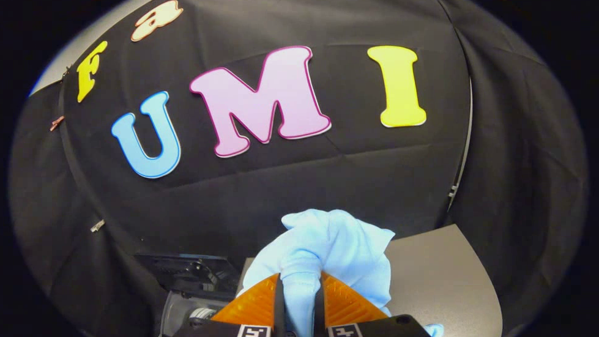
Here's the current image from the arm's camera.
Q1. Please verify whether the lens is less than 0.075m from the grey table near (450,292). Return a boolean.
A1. False

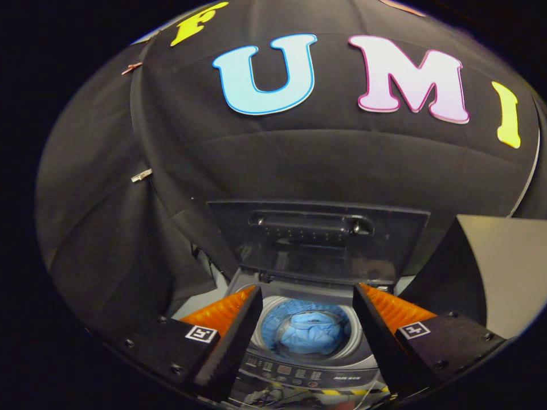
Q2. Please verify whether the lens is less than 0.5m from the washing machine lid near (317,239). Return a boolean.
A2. True

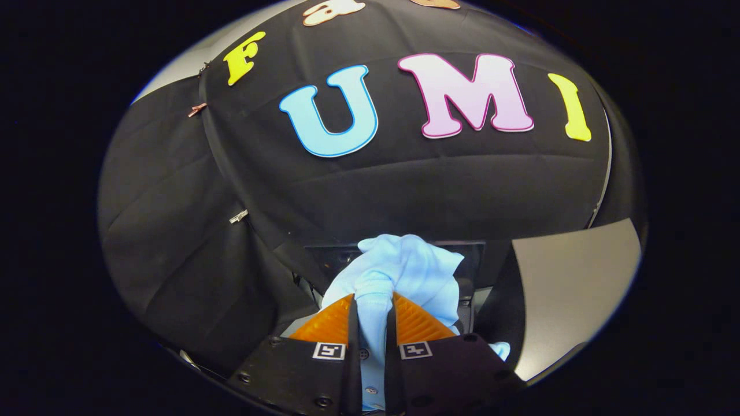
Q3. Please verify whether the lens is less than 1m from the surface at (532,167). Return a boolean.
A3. True

